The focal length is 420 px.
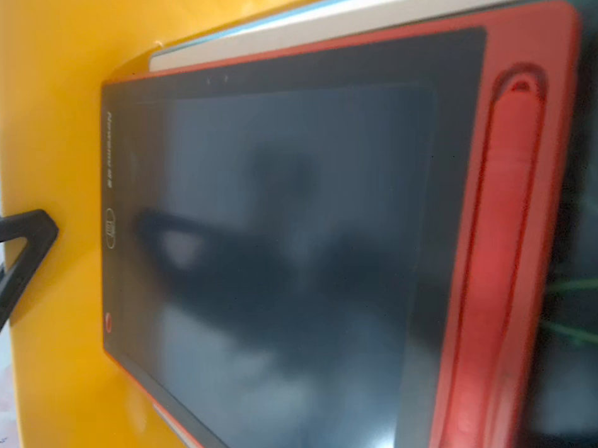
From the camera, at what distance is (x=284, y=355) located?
0.13 m

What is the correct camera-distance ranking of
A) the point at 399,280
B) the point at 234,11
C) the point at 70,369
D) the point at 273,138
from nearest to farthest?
the point at 399,280, the point at 273,138, the point at 234,11, the point at 70,369

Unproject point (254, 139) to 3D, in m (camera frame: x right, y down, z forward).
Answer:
(-0.014, -0.025, 0.141)

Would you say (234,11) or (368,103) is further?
(234,11)

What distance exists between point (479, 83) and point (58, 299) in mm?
247

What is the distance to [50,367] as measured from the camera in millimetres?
251

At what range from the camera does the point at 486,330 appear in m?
0.09

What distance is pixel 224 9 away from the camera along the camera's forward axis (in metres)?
0.18

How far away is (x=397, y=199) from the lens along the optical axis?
100 mm

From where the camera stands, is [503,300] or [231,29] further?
[231,29]

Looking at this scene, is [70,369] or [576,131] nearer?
[576,131]

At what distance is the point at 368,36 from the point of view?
0.11 meters

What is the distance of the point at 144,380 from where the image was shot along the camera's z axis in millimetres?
221

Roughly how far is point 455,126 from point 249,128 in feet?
0.24

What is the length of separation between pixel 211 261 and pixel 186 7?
0.10 metres

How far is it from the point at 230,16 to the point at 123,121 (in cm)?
7.6

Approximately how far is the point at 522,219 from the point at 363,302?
4.4 cm

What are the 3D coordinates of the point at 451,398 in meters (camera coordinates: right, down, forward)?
(0.034, 0.036, 0.091)

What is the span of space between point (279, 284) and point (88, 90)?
16.2cm

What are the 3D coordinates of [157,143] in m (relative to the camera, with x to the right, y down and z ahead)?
(-0.061, -0.032, 0.190)

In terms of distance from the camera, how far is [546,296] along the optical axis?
0.08 meters

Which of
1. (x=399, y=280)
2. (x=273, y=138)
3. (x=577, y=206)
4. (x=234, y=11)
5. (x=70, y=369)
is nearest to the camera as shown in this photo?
(x=577, y=206)

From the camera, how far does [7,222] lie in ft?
0.72
